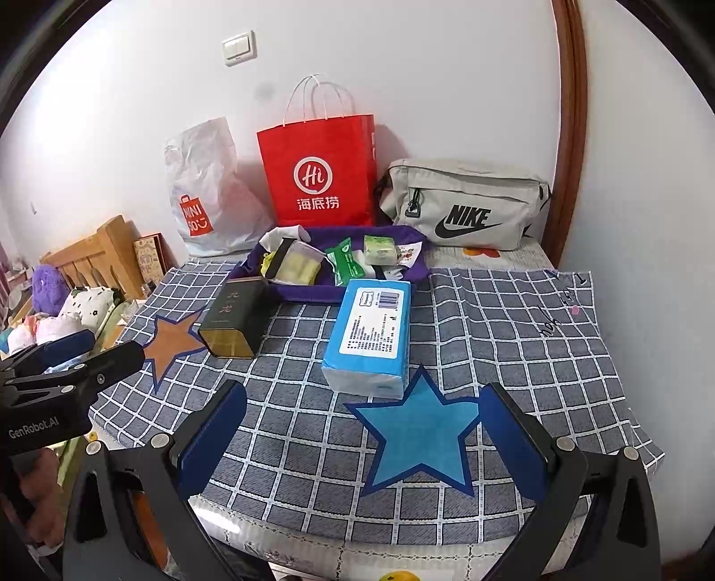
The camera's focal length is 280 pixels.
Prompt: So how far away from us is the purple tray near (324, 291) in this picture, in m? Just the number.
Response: 0.431

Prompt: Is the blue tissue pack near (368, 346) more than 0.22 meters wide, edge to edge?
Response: no

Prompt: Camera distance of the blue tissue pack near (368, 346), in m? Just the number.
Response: 0.305

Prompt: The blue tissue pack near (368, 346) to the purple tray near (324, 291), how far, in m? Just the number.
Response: 0.157

